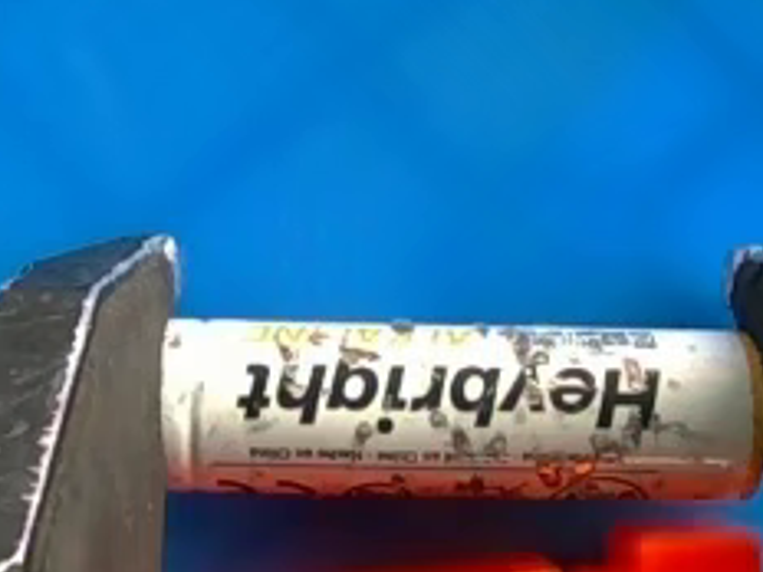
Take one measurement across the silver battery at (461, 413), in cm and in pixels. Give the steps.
True size ≈ 1.3 cm
Edges: (460, 493), (463, 326)
Apparent size = √((463 - 460)² + (493 - 326)²) = 167 px
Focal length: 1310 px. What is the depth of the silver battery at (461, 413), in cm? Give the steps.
Depth = focal length · true size / apparent size = 1310 · 1.3 / 167 = 10.2 cm
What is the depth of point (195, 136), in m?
0.112
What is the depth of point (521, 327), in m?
0.110
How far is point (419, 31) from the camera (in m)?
0.115
